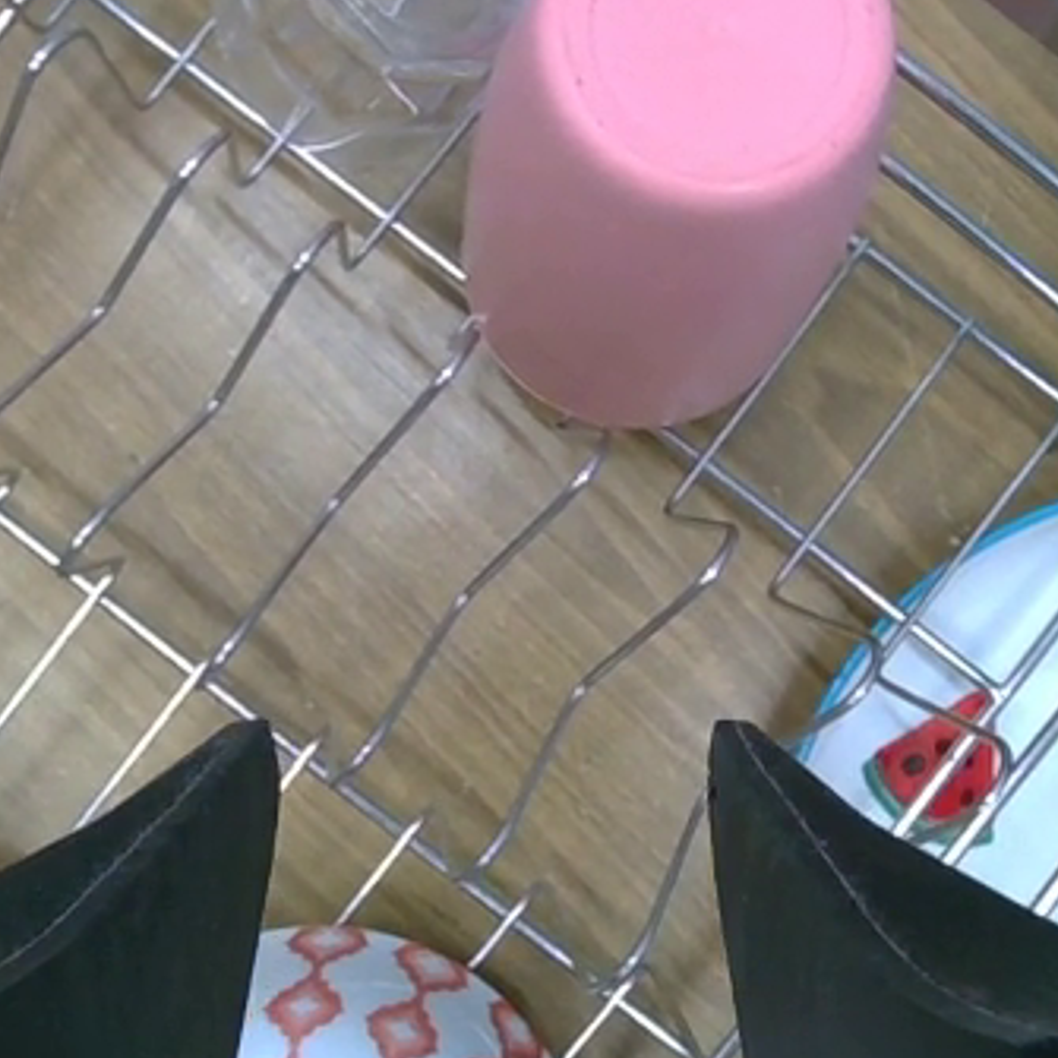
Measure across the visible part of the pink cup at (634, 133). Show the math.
Actual size ≈ 6.3 cm
Edge pixels: (490, 85), (865, 210)
Size in the image = √((865 − 490)² + (210 − 85)²) = 395 px
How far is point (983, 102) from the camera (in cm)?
30.8
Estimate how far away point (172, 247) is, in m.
0.310
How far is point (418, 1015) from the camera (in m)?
0.254
